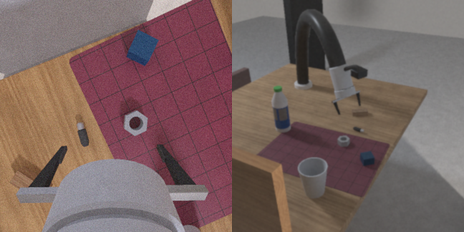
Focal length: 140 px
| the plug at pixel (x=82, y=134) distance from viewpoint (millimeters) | 240 |
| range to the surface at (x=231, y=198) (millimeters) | 274 |
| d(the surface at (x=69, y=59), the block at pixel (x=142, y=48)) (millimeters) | 130 |
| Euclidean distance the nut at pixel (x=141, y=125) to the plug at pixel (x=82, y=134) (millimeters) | 106 |
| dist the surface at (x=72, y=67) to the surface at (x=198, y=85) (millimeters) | 238 |
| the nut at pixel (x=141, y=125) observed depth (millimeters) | 243 |
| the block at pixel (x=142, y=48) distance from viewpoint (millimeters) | 223 |
